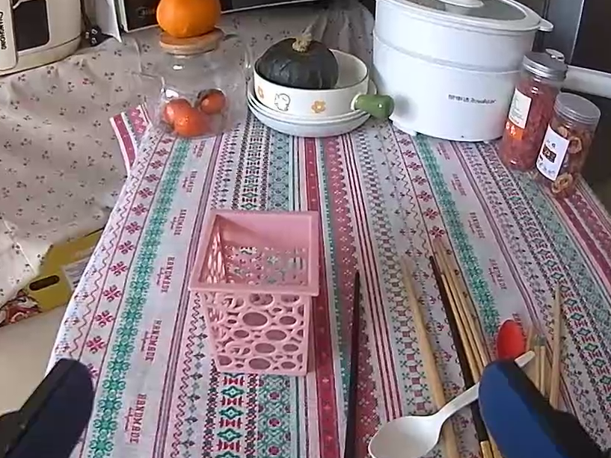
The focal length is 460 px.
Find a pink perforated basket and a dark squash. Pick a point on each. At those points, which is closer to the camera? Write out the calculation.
Pink perforated basket: pixel (268, 314), depth: about 28.1 cm
Dark squash: pixel (302, 61), depth: about 52.8 cm
Comparison: 28.1 < 52.8
Closer to the camera: pink perforated basket
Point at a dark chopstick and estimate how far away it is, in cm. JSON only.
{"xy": [356, 317], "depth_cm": 36.5}
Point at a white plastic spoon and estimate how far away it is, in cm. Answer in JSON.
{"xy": [401, 439], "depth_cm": 28.2}
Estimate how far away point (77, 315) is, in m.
0.365
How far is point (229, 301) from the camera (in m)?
0.277
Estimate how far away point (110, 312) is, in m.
0.370
